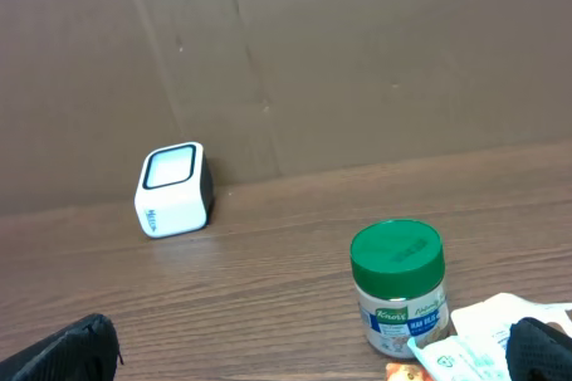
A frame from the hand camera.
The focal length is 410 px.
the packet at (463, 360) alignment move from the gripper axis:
9 centimetres right / 12 centimetres down.
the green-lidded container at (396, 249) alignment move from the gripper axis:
5 centimetres right / 8 centimetres down.
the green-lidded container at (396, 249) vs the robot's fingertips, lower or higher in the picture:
Higher.
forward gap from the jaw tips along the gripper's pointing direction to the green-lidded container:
17 centimetres.
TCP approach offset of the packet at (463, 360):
10 centimetres.
